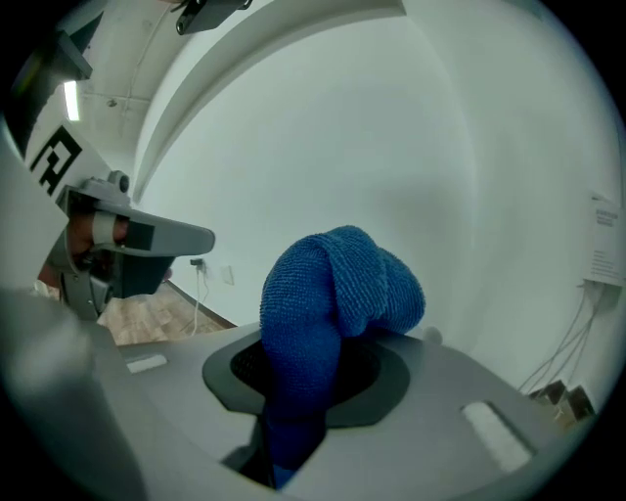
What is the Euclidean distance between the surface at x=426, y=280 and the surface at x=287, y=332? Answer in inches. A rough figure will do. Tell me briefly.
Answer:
The straight-line distance between the surface at x=426, y=280 and the surface at x=287, y=332 is 13 inches.
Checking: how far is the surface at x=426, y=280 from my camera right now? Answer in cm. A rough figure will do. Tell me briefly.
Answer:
From the lens, the surface at x=426, y=280 is about 27 centimetres away.
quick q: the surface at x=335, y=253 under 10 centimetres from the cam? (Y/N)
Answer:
Y
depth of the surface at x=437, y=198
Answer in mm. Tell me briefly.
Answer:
The surface at x=437, y=198 appears at a camera distance of 236 millimetres.
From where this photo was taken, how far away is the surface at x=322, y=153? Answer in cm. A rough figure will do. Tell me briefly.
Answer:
The depth of the surface at x=322, y=153 is 33 centimetres.
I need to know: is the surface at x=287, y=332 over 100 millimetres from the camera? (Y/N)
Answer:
N
